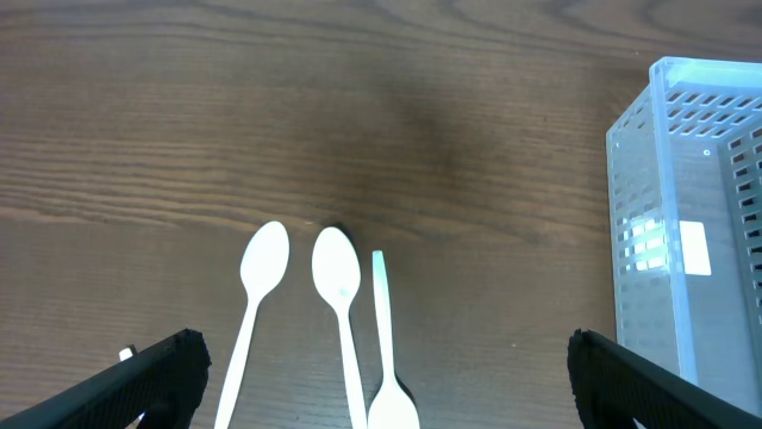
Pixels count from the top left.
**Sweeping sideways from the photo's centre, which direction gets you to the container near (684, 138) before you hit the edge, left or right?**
right

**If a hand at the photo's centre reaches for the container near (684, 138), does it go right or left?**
right

